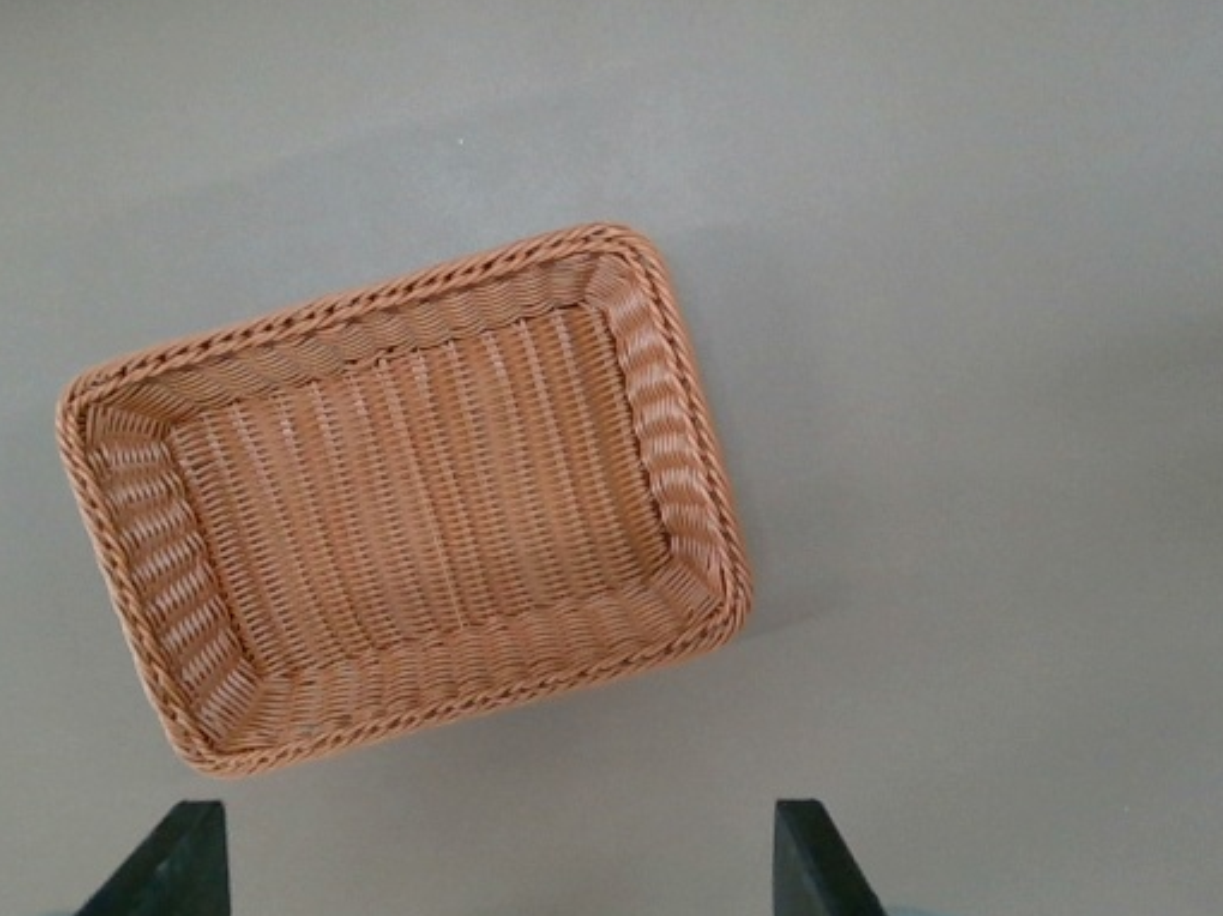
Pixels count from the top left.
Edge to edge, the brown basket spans 24.1 cm.
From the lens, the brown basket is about 56.1 cm away.
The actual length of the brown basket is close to 34.0 cm.
